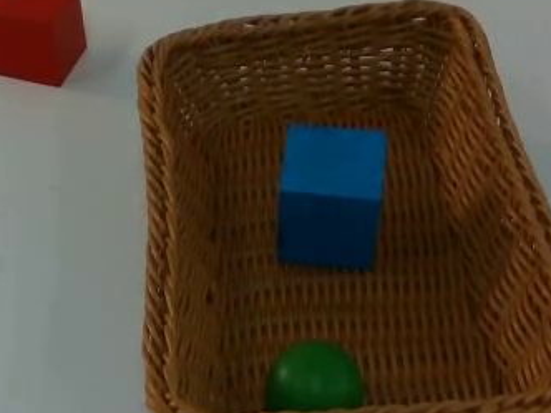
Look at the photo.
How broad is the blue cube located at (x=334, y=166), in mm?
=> approx. 48 millimeters
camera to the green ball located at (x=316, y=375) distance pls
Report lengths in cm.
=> approx. 43.5 centimeters
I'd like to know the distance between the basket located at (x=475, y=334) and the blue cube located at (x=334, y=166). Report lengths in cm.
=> approx. 10.7 centimeters
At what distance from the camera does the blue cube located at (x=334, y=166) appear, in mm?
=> approx. 496 millimeters
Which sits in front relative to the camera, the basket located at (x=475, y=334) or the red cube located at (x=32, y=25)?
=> the basket
